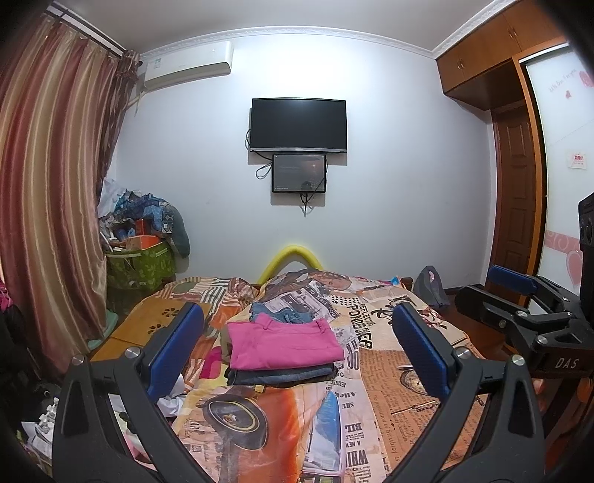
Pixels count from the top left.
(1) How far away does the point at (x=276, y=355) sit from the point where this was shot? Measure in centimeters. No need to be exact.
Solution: 46 cm
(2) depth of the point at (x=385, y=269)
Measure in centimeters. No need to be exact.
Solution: 187 cm
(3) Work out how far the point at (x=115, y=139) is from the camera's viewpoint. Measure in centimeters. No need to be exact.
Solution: 142 cm
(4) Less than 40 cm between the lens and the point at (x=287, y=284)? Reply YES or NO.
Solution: NO
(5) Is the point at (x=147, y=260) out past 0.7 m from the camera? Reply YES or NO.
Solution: YES
